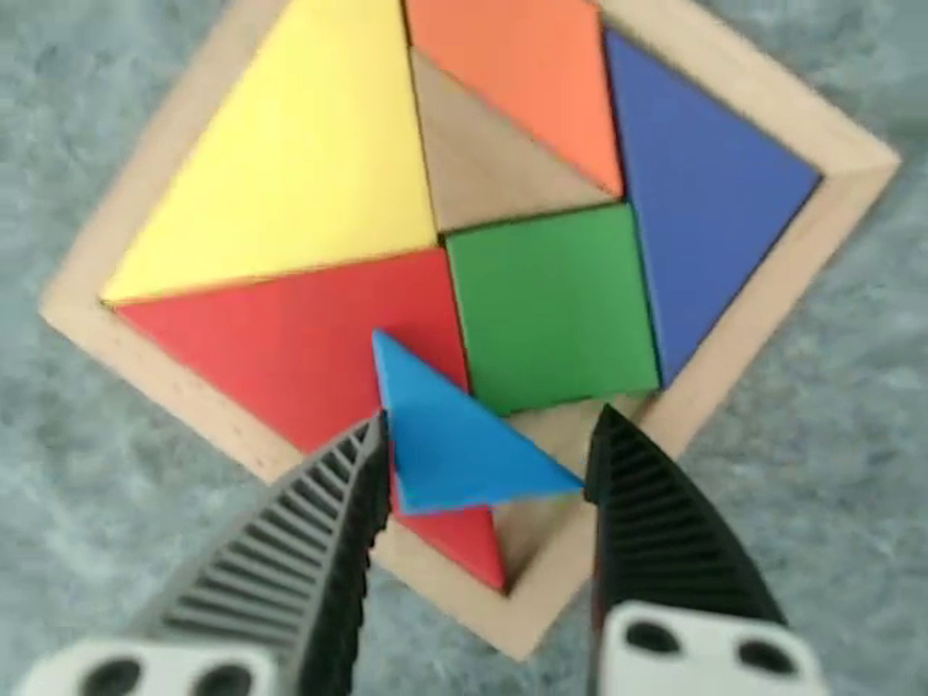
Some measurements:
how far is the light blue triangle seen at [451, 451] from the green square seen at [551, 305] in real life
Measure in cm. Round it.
3 cm
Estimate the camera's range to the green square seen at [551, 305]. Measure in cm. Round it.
12 cm
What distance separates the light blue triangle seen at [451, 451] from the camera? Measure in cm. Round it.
12 cm
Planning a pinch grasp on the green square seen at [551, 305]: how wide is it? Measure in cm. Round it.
3 cm
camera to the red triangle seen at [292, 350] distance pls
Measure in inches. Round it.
5 in
